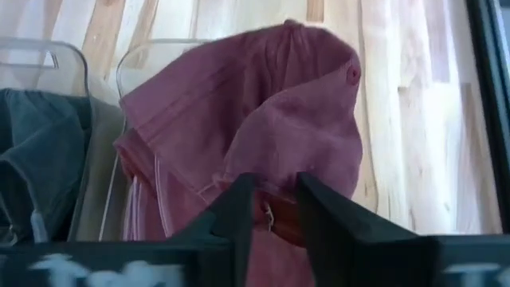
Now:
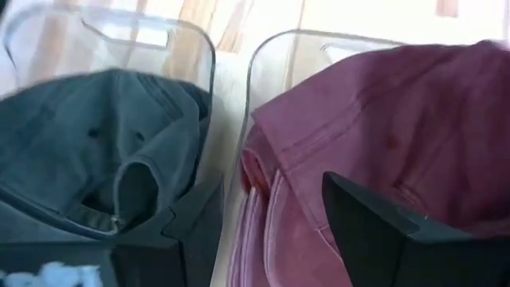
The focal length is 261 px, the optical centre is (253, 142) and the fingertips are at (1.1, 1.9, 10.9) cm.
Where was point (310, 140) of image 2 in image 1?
[162, 117]
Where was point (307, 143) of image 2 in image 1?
[160, 119]
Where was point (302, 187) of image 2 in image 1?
[164, 156]
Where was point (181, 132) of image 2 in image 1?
[57, 134]
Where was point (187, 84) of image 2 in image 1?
[82, 99]
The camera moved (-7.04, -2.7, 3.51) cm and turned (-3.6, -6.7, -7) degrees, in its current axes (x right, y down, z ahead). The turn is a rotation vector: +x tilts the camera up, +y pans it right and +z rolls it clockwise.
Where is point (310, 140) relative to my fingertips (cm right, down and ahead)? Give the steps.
In image 1: (162, 117)
Lens distortion: small
With the camera's turn undone = (162, 117) rotated by (3.6, 6.7, 7) degrees = (199, 93)
Shift in x = 199 − 310 = -111 px
Pixels from centre = 199 − 253 = -54 px
Depth = (focal length × move right − pixels from centre × move ahead) ÷ shift = (261 × (-7.04) − (-54) × 3.51) ÷ (-111) = (-1837.44 − (-189.54)) ÷ (-111) = -1647.9 ÷ (-111) = 14.8 cm
Right of the camera = (x − centre x) × depth ÷ focal length = (310 − 253) × 14.8 ÷ 261 = 3.2 cm
Down from the camera = (y − centre y) × depth ÷ focal length = (140 − 142) × 14.8 ÷ 261 = -0.1 cm
Offset = (right, down, depth) − fingertips = (3.2, -0.1, 14.8) − (1.1, 1.9, 10.9) = (2.1, -2.0, 3.9) cm
Is that point where the fingertips would close? no
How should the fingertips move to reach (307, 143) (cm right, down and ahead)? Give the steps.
In image 1: (160, 119)
Lens distortion: small
With the camera's turn undone = (160, 119) rotated by (3.6, 6.7, 7) degrees = (197, 94)
Shift in x = 197 − 307 = -110 px
Pixels from centre = 197 − 253 = -56 px
Depth = (focal length × move right − pixels from centre × move ahead) ÷ shift = (261 × (-7.04) − (-56) × 3.51) ÷ (-110) = (-1837.44 − (-196.56)) ÷ (-110) = -1640.88 ÷ (-110) = 14.9 cm
Right of the camera = (x − centre x) × depth ÷ focal length = (307 − 253) × 14.9 ÷ 261 = 3.1 cm
Down from the camera = (y − centre y) × depth ÷ focal length = (143 − 142) × 14.9 ÷ 261 = 0.1 cm
Offset = (right, down, depth) − fingertips = (3.1, 0.1, 14.9) − (1.1, 1.9, 10.9) = (2.0, -1.8, 4.0) cm
Is that point where the fingertips would close? no
